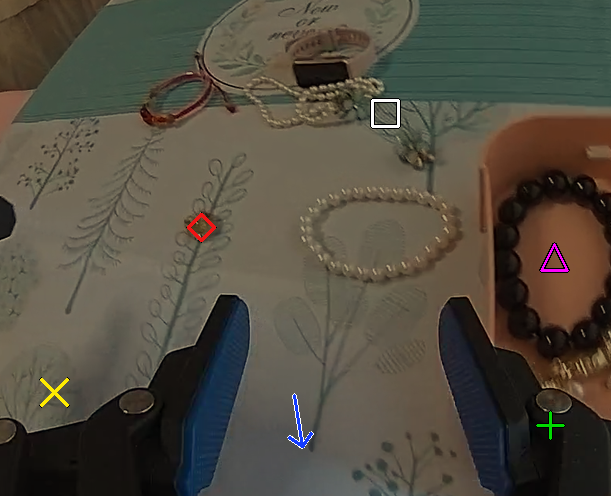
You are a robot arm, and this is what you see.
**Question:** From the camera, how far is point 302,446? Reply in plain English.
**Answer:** 8.0 inches or so.

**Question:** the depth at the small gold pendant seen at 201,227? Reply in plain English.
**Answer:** The camera is 11.3 inches from the small gold pendant seen at 201,227.

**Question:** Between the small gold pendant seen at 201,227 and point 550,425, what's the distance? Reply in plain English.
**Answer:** It's about 9.5 inches.

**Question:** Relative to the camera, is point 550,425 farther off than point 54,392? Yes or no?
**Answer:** No

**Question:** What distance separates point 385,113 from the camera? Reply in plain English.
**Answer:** About 11.9 inches.

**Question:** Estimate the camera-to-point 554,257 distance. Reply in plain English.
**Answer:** It's 8.3 inches away.

